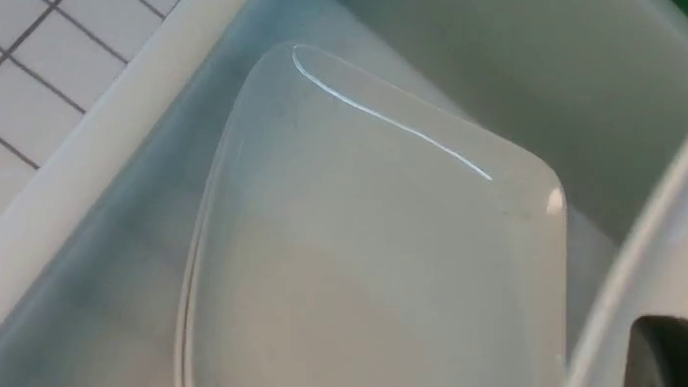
How much distance separates the camera from the spot at pixel column 411, row 6?
[A] 12.4 in [B] 22.0 in
B
Could you work out the distance between the spot at pixel column 577, row 184 and the spot at pixel column 436, row 75?
[A] 5.1 in [B] 2.4 in
A
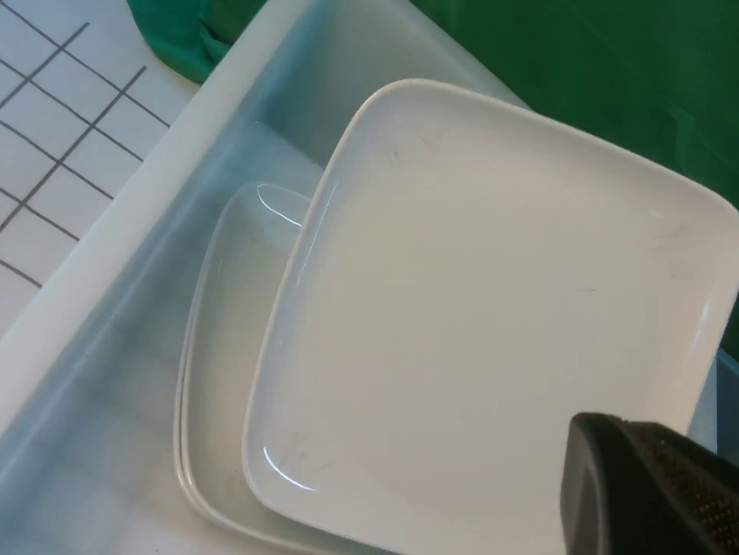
How much distance separates the camera from the spot at pixel column 162, row 304?
[A] 34.7 in [B] 24.6 in [C] 17.4 in
C
Could you work out the distance between the spot at pixel column 192, row 464 and the spot at pixel column 162, row 304?
[A] 2.2 in [B] 4.3 in [C] 8.6 in
B
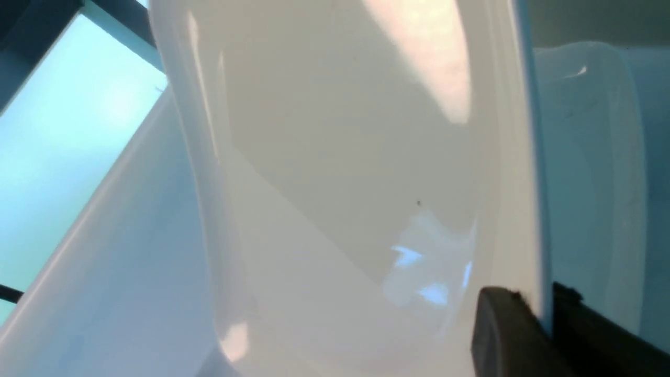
How much distance separates the camera from the spot at pixel column 615, row 339?
[A] 1.8 in [B] 5.5 in [C] 3.1 in
C
Could you work out the distance between the spot at pixel column 615, row 339 and the spot at pixel column 602, row 258?
[A] 13.5 in [B] 6.2 in
B
